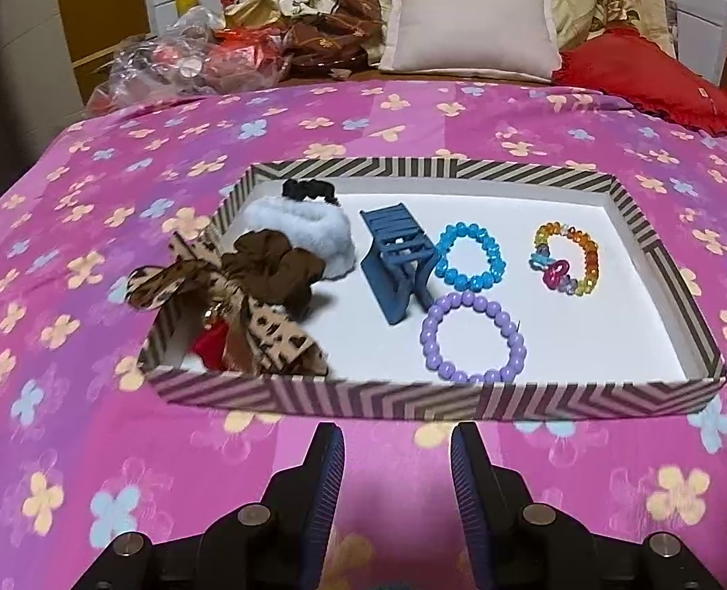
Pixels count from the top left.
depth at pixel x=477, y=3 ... 783 mm
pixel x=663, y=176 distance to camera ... 405 mm
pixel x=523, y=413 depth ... 198 mm
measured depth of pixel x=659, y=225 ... 332 mm
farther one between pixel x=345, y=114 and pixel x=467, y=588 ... pixel x=345, y=114
